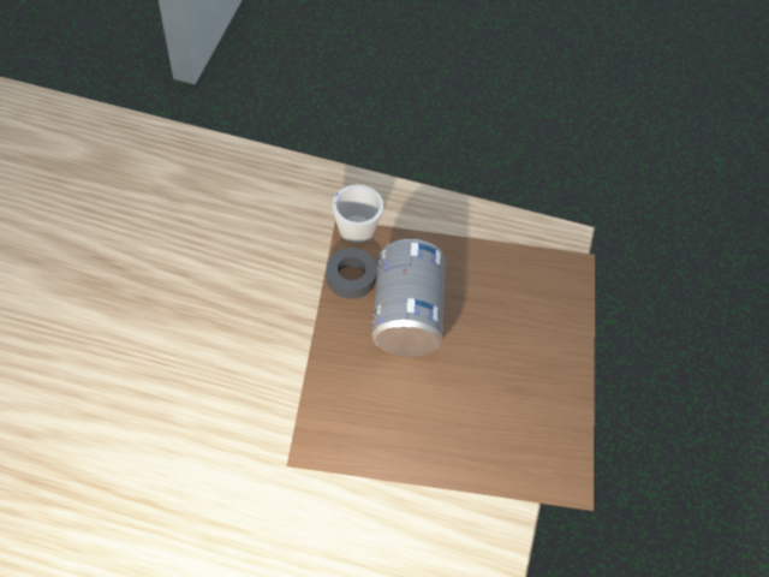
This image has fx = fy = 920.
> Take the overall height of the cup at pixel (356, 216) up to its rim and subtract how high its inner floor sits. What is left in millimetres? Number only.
43
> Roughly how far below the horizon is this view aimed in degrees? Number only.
57
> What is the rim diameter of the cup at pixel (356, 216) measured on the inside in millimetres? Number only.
50
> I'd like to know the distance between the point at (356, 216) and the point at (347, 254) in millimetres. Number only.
68
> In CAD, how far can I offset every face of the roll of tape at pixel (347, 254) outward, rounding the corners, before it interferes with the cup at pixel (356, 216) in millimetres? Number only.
16
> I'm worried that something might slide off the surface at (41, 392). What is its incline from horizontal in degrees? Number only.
0
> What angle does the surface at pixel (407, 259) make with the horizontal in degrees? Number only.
10
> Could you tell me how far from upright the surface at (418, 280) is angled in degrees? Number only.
79
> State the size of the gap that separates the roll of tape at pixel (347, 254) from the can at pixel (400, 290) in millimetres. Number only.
5
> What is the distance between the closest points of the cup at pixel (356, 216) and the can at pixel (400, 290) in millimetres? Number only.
38
